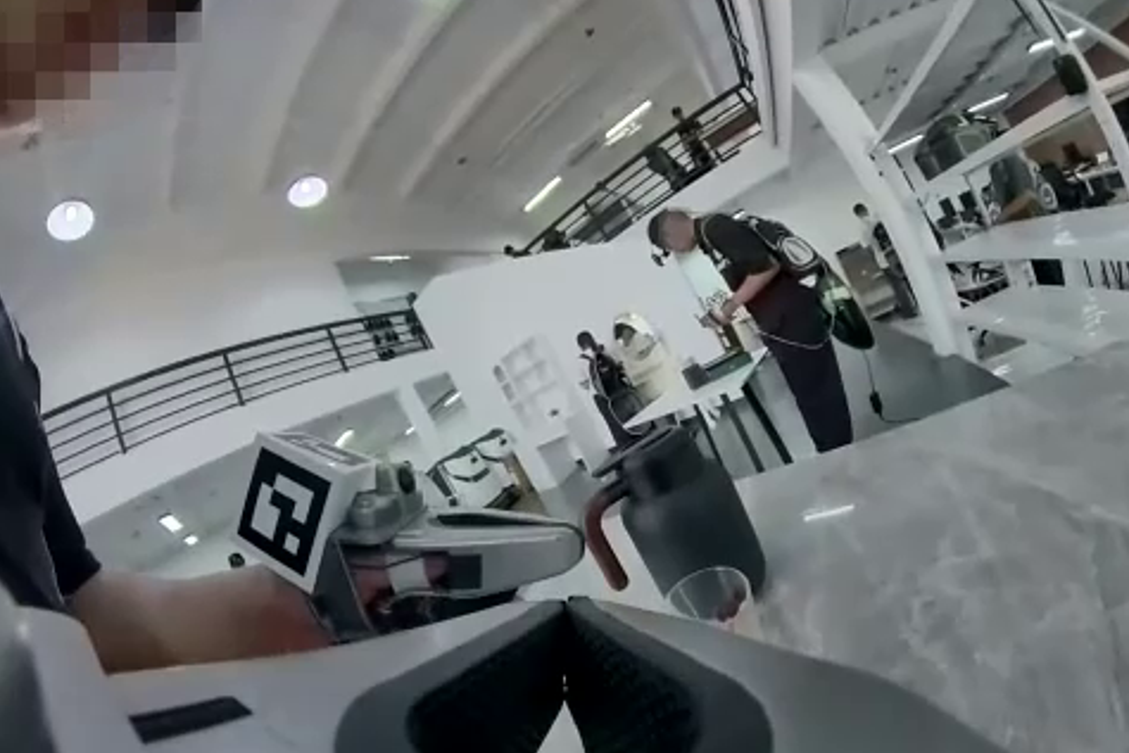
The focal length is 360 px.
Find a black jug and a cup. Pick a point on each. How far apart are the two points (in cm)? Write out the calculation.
Black jug: pixel (685, 511), depth ≈ 34.7 cm
Cup: pixel (716, 595), depth ≈ 29.9 cm
Offset across the image ≈ 7.1 cm
Depth offset = 34.7 - 29.9 = 4.8 cm
Distance = sqrt(offset across the image^2 + depth offset^2) = sqrt(7.1^2 + 4.8^2) = 8.6 cm
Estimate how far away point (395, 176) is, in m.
5.331
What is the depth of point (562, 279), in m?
4.096
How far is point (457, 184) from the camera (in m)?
6.201
